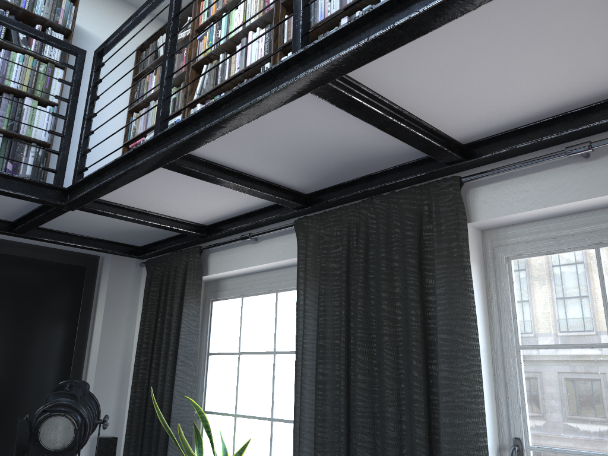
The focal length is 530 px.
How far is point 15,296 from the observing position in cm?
343

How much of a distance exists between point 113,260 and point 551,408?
9.88ft

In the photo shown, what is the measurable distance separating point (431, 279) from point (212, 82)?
196cm

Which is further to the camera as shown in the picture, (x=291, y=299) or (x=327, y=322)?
(x=291, y=299)

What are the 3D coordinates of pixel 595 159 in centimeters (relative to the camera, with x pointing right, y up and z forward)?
(99, 16, 179)

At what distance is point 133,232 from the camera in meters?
3.51

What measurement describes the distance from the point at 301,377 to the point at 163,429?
3.81ft

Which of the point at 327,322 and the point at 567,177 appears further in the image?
the point at 327,322

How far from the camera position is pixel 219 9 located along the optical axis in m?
3.45

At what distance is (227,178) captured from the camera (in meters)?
2.39

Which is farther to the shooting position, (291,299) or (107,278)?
(107,278)

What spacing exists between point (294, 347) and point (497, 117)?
1.61 meters

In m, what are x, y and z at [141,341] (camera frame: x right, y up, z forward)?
(-1.08, -0.89, 3.50)

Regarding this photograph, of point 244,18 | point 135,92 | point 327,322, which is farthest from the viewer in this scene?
point 135,92

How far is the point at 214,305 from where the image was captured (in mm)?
3426

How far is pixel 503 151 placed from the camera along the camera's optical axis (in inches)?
76.9

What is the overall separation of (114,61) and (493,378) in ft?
11.8

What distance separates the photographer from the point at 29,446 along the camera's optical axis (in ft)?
8.22

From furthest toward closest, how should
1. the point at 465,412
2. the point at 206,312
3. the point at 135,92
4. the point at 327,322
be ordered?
the point at 135,92
the point at 206,312
the point at 327,322
the point at 465,412

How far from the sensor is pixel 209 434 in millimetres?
2921

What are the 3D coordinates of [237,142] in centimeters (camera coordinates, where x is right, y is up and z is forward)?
(-27, 26, 211)

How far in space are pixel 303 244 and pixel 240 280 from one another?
809 mm

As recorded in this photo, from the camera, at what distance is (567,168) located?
1.85 meters
